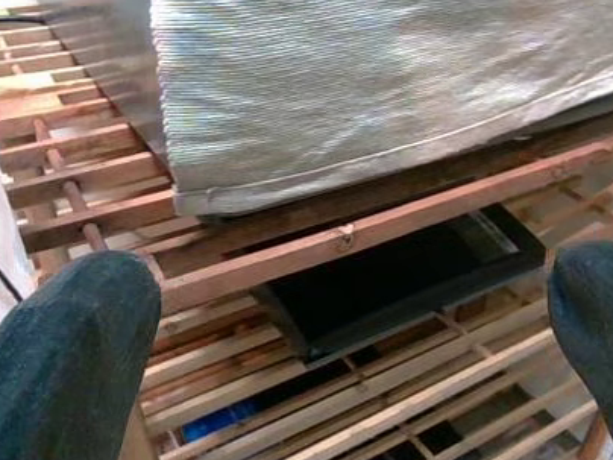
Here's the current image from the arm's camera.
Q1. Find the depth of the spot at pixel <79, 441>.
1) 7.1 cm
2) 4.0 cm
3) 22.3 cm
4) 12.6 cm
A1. 1

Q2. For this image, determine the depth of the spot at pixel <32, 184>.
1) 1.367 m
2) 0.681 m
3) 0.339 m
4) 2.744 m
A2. 3

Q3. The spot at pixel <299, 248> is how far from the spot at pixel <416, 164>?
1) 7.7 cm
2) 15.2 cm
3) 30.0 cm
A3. 1

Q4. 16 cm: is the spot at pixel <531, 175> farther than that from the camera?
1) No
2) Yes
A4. 2

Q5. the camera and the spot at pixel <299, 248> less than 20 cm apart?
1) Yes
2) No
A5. 2

